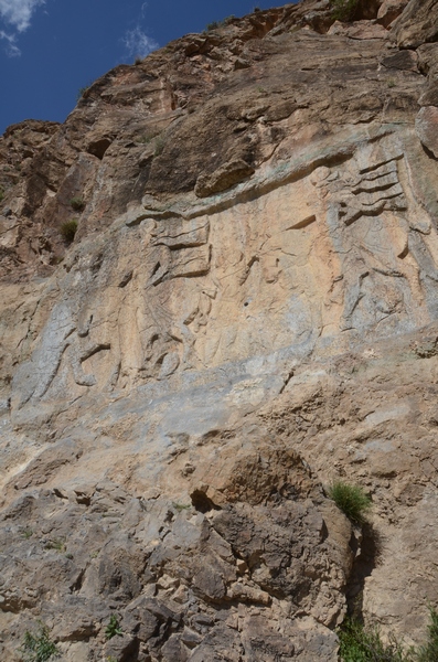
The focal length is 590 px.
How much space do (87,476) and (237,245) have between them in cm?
475

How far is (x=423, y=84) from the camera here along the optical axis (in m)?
10.8

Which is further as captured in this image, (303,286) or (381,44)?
(381,44)

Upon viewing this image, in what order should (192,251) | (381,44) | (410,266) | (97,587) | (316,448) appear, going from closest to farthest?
(97,587)
(316,448)
(410,266)
(192,251)
(381,44)

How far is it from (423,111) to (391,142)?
682 millimetres

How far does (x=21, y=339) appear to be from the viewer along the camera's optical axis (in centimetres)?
1132

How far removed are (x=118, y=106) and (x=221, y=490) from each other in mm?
14227

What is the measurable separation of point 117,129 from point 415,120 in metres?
8.63

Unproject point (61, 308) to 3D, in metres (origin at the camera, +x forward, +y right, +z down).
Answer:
(11.28, -3.00, -0.43)

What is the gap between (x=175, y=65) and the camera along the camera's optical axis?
18078mm

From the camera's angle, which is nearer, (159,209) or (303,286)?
(303,286)

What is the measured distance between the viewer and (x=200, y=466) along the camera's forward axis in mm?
6477

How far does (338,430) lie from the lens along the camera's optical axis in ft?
23.8

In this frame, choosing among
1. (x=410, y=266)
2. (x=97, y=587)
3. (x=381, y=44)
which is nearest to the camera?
(x=97, y=587)

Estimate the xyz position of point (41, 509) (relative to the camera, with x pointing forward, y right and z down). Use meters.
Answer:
(7.12, -2.13, 2.14)

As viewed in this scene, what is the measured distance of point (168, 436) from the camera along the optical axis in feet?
25.8

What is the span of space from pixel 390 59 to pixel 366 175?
4.10 metres

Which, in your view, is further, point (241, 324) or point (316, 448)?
point (241, 324)

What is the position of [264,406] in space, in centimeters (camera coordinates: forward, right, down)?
(766, 58, 98)

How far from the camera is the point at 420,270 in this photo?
8.45m

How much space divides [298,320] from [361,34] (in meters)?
10.4

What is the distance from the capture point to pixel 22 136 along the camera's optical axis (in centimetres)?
2067

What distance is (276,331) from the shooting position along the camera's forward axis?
902 cm
